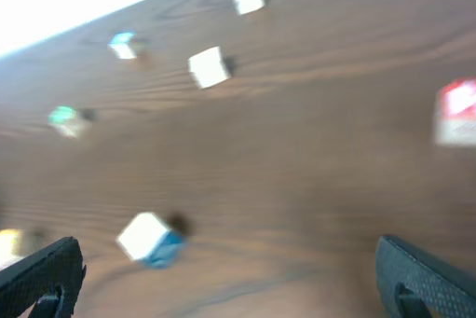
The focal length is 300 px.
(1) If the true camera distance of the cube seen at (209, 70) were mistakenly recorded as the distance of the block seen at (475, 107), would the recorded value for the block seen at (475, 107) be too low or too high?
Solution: too high
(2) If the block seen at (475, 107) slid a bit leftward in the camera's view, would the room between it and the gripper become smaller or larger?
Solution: smaller
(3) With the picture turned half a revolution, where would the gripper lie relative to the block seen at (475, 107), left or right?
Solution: right
